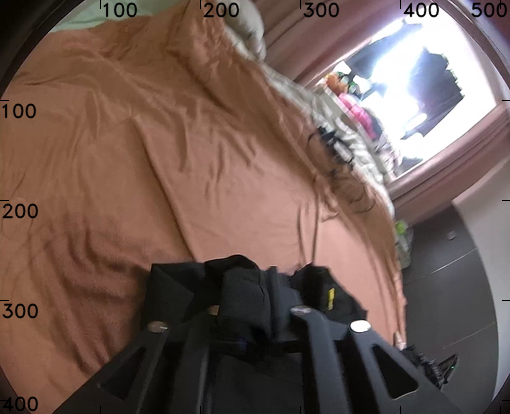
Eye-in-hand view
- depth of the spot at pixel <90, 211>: 17 cm
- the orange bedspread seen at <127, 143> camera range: 24 cm
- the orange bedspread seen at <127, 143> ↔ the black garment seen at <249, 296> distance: 30 cm
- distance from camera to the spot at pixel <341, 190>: 67 cm
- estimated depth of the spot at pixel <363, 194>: 70 cm
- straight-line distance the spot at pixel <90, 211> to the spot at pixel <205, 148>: 25 cm
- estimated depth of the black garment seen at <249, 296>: 9 cm
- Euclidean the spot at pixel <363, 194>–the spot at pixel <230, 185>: 59 cm
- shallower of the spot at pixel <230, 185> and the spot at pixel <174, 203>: The spot at pixel <174, 203>
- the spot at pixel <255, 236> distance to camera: 33 cm
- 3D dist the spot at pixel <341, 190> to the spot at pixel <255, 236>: 48 cm
